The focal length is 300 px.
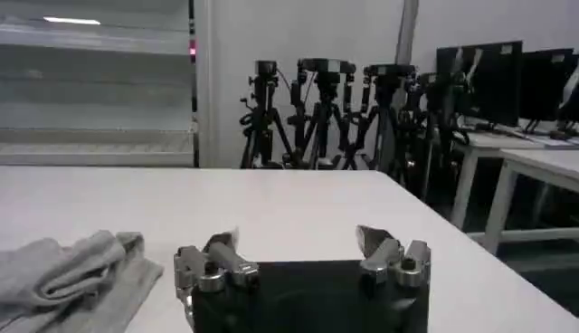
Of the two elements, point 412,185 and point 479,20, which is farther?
point 479,20

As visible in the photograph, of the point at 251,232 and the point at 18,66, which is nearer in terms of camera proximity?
the point at 251,232

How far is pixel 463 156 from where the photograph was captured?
1357 mm

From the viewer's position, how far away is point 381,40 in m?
1.689

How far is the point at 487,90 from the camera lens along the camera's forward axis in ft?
4.634

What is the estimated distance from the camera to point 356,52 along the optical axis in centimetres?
168.1

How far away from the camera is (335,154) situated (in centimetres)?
142.8

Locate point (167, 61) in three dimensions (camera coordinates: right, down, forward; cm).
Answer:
(-54.7, -48.5, 130.1)

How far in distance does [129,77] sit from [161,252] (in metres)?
1.172

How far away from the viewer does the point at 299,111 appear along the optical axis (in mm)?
1203

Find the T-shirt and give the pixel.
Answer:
[68, 275]

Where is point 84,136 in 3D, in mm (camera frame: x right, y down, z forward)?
(-864, -149, 1229)

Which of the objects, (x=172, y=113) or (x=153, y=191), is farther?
(x=172, y=113)

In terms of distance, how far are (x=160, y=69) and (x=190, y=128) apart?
11.16 inches

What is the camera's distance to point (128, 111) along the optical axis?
1.331 metres

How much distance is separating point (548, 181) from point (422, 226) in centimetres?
79.9

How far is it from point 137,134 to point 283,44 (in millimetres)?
861

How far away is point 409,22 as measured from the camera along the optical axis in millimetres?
1680
